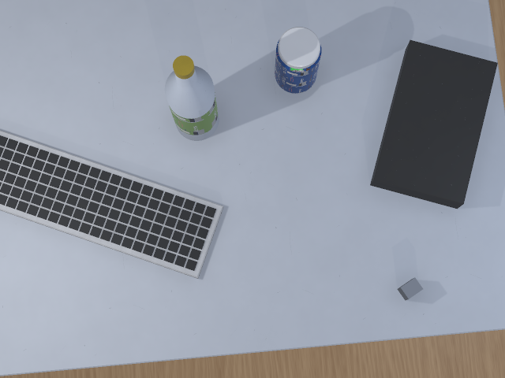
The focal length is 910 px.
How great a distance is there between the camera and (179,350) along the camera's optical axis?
1514 mm

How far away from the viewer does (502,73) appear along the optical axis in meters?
2.289

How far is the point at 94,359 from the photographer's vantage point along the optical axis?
151.3 cm

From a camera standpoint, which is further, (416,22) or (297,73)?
(416,22)

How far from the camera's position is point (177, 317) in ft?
5.001

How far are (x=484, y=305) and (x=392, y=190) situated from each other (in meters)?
0.245

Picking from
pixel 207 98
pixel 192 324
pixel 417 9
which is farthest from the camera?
pixel 417 9

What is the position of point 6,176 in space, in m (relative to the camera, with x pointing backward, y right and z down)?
(-1.552, -0.419, -0.022)

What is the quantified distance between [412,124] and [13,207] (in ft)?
2.253

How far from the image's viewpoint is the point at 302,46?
4.775ft

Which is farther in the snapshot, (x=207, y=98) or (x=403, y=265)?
(x=403, y=265)

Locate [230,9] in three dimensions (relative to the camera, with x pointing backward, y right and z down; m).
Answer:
(-1.622, -0.040, -0.320)

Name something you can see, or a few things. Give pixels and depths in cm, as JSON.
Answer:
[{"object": "jar", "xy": [297, 60], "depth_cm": 145.1}, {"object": "keyboard", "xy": [106, 205], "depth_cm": 154.5}]

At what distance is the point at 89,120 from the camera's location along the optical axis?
5.206 feet

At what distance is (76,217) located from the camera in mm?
1539

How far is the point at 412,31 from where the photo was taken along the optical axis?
5.293ft

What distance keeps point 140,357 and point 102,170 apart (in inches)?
12.71

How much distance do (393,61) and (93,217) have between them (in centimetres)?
58.8
